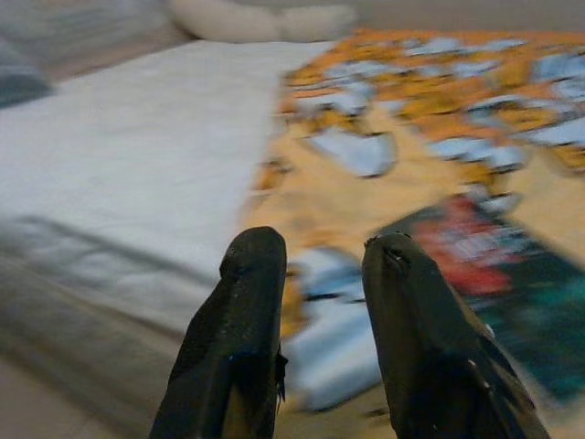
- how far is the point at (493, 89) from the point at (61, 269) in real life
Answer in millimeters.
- 809 millimeters.
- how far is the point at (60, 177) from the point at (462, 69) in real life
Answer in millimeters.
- 839 millimeters.
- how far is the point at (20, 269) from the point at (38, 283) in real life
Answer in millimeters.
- 40 millimeters.
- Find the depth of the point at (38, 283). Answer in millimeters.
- 542 millimeters.
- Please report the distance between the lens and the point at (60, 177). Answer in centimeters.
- 59.9 centimeters.
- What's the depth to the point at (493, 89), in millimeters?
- 725 millimeters.
